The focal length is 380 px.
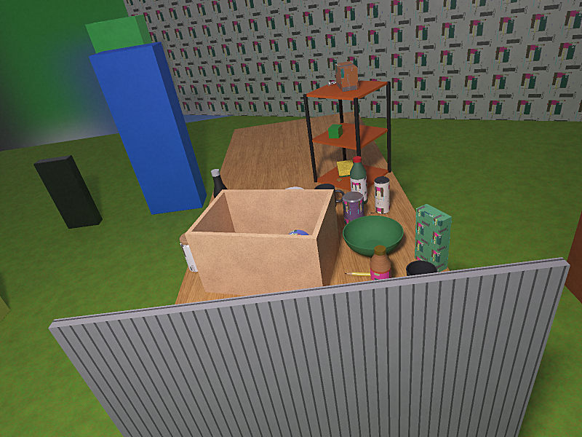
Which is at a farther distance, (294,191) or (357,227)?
(357,227)

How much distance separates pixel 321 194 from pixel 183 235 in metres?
0.470

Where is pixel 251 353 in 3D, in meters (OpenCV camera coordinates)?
(-0.071, 0.242, 0.677)

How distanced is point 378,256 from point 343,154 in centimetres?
90.3

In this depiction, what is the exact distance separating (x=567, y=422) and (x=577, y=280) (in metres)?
0.724

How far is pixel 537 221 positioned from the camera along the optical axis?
2.383 m

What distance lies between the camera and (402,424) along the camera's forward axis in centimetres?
80.5

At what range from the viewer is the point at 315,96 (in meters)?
1.477

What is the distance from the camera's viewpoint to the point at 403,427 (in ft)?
2.660

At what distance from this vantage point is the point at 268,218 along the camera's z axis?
1.269m

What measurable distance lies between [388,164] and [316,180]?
0.323m

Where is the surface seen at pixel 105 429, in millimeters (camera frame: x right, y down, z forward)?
(-795, 901, 1618)

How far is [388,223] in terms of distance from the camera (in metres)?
1.265

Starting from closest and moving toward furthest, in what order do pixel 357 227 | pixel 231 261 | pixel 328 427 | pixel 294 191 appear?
pixel 328 427 → pixel 231 261 → pixel 294 191 → pixel 357 227

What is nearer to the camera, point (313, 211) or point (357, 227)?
point (313, 211)

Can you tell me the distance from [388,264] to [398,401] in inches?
13.83

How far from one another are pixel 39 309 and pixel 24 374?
52.7 centimetres

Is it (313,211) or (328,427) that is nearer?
(328,427)

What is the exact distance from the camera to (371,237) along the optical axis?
1281 mm

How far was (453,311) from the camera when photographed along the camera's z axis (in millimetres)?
631

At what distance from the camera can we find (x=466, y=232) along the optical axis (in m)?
2.395

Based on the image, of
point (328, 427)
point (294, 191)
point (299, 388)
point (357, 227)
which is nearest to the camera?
point (299, 388)

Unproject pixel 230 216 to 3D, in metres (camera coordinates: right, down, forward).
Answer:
(-0.208, -0.006, 1.308)
